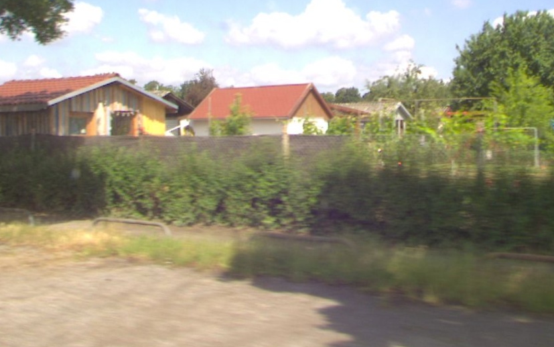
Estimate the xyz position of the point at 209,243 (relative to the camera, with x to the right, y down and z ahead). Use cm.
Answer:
(-86, 84, 846)

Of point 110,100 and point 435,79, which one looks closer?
point 110,100

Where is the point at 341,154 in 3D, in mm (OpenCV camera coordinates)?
(963, -277, 9834)

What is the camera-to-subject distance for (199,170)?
1112cm

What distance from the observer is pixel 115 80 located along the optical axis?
1846cm

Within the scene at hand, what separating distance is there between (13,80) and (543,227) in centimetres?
1721

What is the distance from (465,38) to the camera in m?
47.9

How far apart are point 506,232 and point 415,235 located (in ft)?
3.93

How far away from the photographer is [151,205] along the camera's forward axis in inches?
456

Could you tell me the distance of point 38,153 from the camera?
13995 mm

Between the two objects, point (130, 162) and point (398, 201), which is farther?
point (130, 162)

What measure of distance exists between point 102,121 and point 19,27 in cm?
407

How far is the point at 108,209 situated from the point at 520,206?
7.32 metres

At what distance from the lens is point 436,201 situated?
8720 millimetres

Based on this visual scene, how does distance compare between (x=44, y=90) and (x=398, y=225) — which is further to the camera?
(x=44, y=90)

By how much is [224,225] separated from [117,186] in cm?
240

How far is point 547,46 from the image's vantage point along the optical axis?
144 ft

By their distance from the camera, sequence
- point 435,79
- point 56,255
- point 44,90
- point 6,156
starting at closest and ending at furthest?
point 56,255 < point 6,156 < point 44,90 < point 435,79

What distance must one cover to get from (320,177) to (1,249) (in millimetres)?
4443

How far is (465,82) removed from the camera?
153ft

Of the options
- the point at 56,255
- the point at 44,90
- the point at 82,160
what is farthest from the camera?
the point at 44,90

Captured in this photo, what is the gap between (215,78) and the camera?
66838mm

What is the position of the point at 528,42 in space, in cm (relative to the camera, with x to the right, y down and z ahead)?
(1656, -830, 4288)
